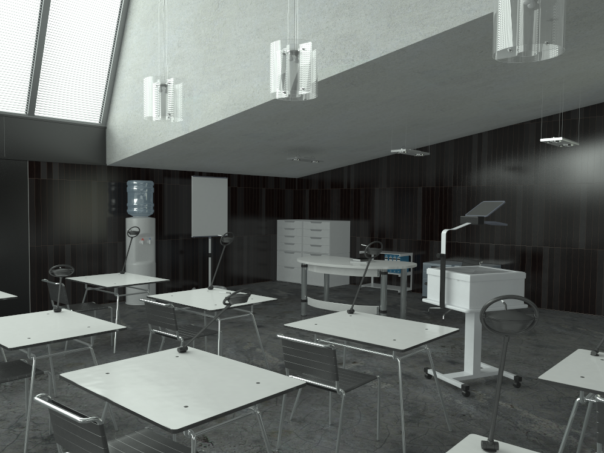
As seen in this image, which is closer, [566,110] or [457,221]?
[566,110]

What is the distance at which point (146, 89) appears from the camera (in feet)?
16.3

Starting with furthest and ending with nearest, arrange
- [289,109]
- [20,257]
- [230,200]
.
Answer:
[230,200] > [20,257] > [289,109]

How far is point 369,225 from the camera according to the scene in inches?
375

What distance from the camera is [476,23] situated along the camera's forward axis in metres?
4.12

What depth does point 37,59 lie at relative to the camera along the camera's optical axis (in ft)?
21.9

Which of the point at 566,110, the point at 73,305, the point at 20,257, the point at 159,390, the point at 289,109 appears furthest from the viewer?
the point at 566,110

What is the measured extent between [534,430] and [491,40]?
305 centimetres

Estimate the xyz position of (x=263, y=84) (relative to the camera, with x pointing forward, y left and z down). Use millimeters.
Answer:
(5524, 392, -1460)

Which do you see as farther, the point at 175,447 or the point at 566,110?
the point at 566,110

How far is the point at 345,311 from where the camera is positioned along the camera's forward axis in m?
3.96

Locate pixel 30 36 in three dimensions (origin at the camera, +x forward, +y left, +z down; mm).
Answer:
(6575, 3326, -2327)

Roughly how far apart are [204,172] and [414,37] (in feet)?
17.3

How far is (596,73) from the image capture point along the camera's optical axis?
226 inches

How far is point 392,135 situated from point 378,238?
229 cm

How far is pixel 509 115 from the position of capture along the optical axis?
286 inches

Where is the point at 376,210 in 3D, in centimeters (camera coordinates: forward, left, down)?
(941, -130, -28)

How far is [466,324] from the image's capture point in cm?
436

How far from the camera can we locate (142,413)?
78.9 inches

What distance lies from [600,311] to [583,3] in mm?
4594

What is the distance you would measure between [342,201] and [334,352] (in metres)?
7.14

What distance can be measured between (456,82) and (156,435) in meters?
4.53

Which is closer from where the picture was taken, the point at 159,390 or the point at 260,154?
the point at 159,390
